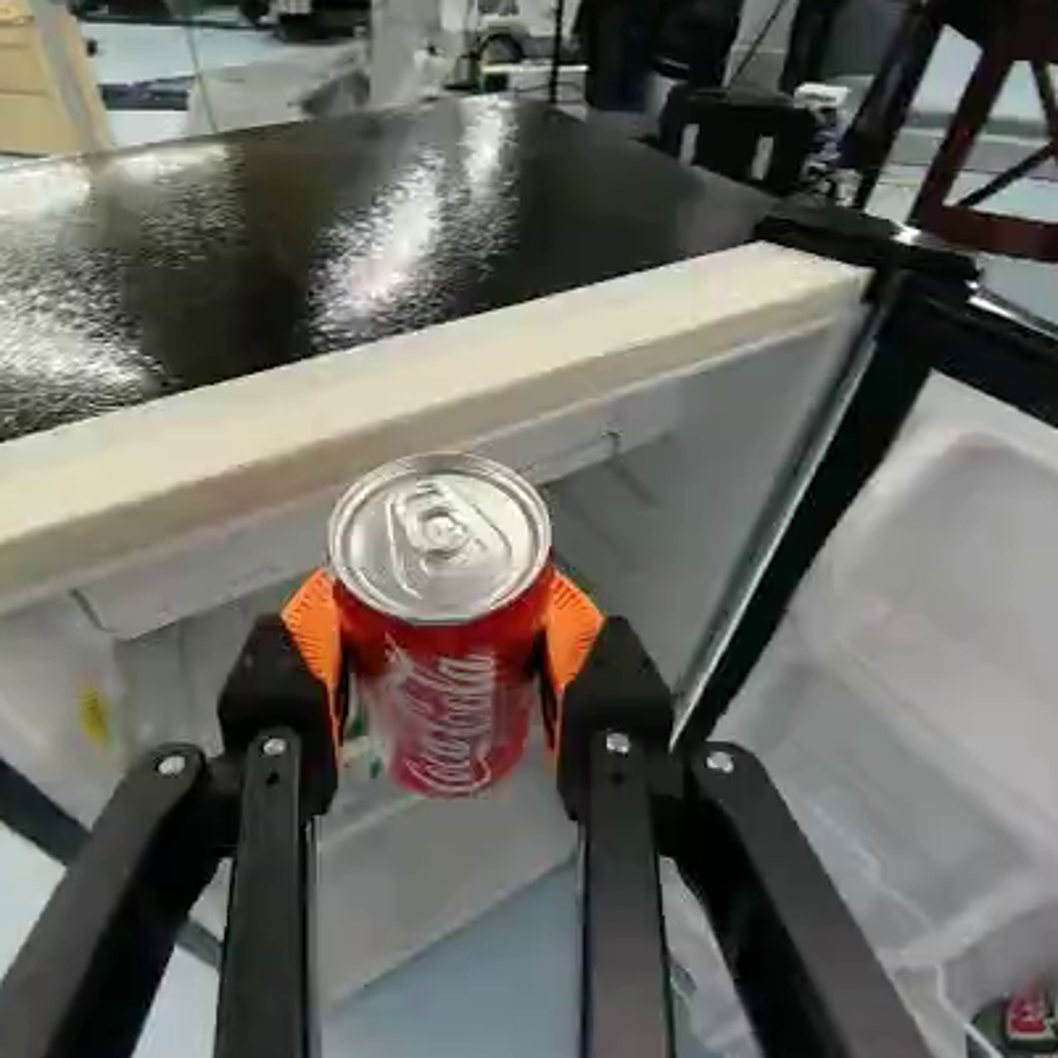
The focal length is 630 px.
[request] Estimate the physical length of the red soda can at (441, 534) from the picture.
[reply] Approx. 105 mm
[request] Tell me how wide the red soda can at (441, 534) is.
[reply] Approx. 50 mm
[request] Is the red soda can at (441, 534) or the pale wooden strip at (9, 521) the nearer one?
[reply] The red soda can
